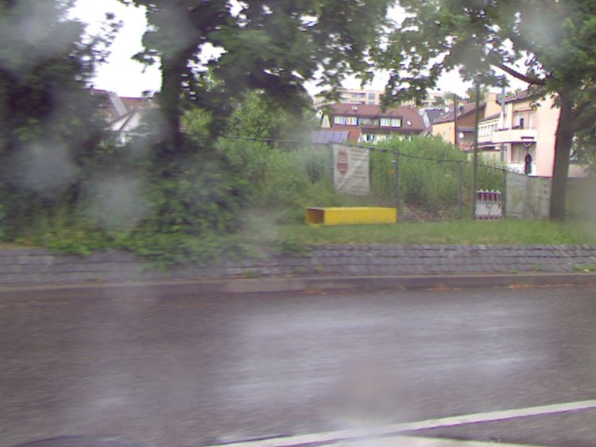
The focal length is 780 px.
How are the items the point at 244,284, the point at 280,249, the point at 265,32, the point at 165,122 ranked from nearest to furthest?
1. the point at 265,32
2. the point at 244,284
3. the point at 280,249
4. the point at 165,122

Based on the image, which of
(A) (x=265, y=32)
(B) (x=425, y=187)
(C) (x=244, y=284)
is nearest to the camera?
(A) (x=265, y=32)

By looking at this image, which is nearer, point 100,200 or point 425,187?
point 100,200

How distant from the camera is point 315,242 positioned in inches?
360

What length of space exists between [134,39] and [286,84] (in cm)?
218

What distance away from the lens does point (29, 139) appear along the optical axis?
8.30 m

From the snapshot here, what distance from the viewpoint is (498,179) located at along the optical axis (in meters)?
32.8

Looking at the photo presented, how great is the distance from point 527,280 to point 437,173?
57.7 feet

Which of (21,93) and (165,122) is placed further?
(165,122)

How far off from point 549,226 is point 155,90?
20.1 feet

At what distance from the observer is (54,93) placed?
856cm

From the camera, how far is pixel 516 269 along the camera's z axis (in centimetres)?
980

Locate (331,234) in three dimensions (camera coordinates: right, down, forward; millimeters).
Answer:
(405, 121, 9609)

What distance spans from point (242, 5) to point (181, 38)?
1082 mm

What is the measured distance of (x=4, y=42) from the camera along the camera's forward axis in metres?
7.84

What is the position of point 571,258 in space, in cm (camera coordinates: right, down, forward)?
(362, 43, 1049)

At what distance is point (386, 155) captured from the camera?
24719mm

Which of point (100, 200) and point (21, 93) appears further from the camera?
point (100, 200)

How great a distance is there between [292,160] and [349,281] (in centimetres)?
1174

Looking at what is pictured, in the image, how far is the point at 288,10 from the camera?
352 inches

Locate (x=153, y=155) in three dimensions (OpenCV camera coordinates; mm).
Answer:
(-1788, -811, 9550)

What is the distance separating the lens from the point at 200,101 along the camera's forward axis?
9.68 m

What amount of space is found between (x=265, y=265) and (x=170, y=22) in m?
2.79
